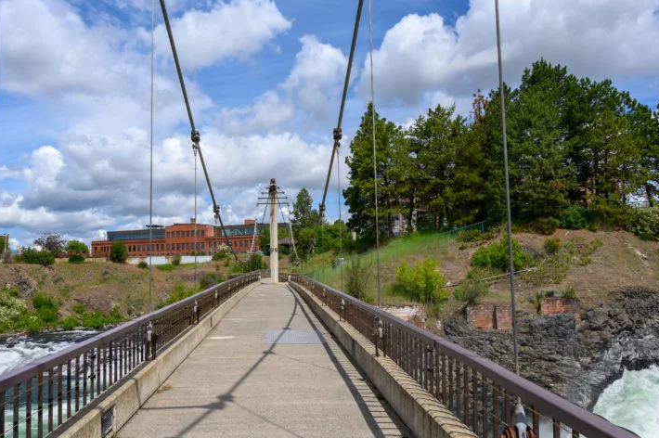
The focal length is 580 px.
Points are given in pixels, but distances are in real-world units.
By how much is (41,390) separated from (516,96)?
2465 inches

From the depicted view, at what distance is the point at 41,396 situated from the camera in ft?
13.5

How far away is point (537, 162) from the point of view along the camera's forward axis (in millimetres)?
50469

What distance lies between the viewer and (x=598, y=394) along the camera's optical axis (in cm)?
3173

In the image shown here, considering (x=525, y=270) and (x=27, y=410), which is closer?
(x=27, y=410)

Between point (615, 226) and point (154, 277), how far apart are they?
4742 cm

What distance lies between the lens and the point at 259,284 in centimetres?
4360

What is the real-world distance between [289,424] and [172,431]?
1.28 meters

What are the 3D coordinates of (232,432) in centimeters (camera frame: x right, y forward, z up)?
(-103, 610, -225)

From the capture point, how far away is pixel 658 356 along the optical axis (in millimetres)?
36632

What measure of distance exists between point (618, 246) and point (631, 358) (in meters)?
14.7

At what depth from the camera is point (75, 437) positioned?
182 inches

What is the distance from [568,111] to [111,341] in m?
56.8

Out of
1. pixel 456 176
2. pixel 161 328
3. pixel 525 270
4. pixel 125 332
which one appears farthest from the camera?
pixel 456 176

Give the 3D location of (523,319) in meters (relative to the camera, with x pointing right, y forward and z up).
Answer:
(11.66, 36.55, -6.09)

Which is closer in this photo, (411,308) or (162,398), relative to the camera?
(162,398)

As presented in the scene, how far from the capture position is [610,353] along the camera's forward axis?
35.7 meters

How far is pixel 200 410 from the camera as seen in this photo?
7011 mm

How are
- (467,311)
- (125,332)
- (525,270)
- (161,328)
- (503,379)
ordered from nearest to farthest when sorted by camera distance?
(503,379) < (125,332) < (161,328) < (467,311) < (525,270)

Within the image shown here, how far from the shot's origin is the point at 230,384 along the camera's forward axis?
8.59 meters

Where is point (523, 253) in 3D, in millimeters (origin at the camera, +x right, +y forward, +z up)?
(14794, 46530, -2678)

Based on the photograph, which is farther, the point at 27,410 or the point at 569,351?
the point at 569,351

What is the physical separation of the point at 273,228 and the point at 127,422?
137 feet
